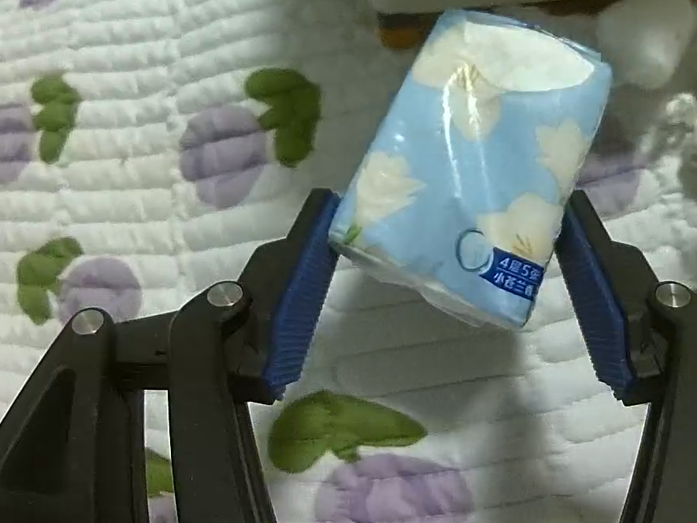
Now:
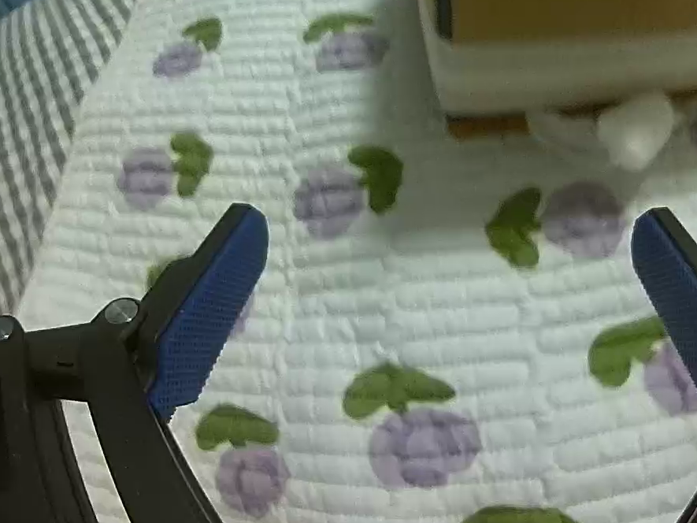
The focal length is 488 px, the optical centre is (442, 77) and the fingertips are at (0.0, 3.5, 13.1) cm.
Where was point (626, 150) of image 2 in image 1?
[644, 58]
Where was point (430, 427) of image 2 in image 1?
[395, 479]
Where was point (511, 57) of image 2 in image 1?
out of view
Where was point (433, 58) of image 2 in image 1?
out of view
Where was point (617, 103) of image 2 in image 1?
out of view
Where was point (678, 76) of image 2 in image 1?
out of view
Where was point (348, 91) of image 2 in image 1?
out of view
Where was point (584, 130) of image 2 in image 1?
[578, 33]
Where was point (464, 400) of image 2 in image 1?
[438, 440]
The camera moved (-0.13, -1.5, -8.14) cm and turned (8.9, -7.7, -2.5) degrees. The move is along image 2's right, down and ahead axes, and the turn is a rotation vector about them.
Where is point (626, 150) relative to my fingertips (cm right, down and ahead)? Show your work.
Same point in image 1: (644, 58)
Lens distortion: small
Corrected for the turn = (644, 58) rotated by (-8.9, 7.7, 2.5) degrees = (727, 147)
Parallax in x = 727 - 626 = 101 px
Pixels from centre = 727 - 442 = 285 px
Depth = (focal length * move right - pixels from centre * move ahead) / parallax = (488 * (-0.13) - 285 * (-8.14)) / 101 = (-63.44 - (-2319.9)) / 101 = 2256.46 / 101 = 22.3 cm
Right of the camera ~ 9.0 cm
Down from the camera ~ 3.5 cm
From the fingertips = (right, down, depth) - fingertips = (9.0, 3.5, 22.3) - (0.0, 3.5, 13.1) = (9.0, 0.0, 9.2) cm
Between the fingers? no
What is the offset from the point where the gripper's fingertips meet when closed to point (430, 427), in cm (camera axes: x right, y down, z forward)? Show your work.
Same point in image 1: (395, 479)
Lens distortion: too large to triangulate
Depth by eye ~ 17.1 cm
Right of the camera ~ -0.5 cm
Down from the camera ~ 15.1 cm
From the fingertips = (right, down, depth) - fingertips = (-0.5, 15.1, 17.1) - (0.0, 3.5, 13.1) = (-0.5, 11.6, 4.0) cm
Between the fingers? no
